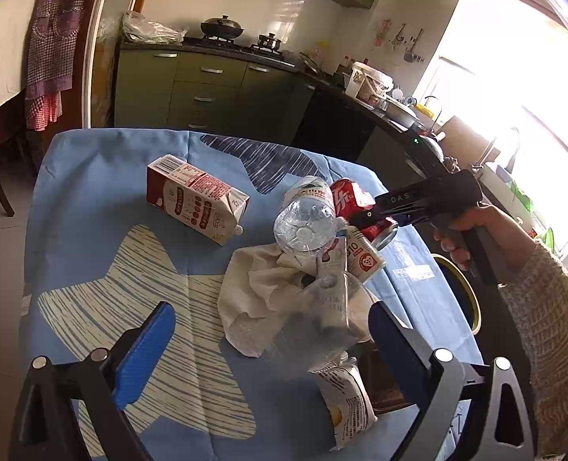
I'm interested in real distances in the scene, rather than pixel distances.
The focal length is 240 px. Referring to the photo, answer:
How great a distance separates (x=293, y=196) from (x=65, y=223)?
26.5 centimetres

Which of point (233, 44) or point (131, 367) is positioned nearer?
point (131, 367)

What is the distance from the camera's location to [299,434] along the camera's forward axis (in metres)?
0.15

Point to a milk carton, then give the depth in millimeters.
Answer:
(197,200), 230 millimeters

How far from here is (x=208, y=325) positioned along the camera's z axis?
19.0 cm

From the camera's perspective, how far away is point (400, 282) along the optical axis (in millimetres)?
325

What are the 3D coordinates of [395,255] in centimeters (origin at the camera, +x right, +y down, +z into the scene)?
(18.4, 4.0, 36.9)

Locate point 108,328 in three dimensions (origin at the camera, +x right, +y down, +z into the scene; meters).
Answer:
(-0.143, 0.080, 0.149)

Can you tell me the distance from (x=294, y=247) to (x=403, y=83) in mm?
1790

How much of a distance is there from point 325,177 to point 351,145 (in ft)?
2.91

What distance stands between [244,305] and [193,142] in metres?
0.27

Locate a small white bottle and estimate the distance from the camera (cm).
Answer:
(364, 256), 26.5 cm

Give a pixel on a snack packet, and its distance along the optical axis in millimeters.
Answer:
[345, 401], 154 millimeters

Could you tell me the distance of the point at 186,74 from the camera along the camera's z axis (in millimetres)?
1262

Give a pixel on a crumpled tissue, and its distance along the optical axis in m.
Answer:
[261, 292], 0.221 m

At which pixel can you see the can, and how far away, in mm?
(352, 200), 321 mm

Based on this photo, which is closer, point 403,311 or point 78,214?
point 78,214

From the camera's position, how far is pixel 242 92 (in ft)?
5.00

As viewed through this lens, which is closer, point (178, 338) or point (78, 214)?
point (178, 338)

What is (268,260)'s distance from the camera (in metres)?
0.25

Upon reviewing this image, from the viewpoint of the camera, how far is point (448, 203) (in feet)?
0.71

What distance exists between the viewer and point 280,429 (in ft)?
0.47
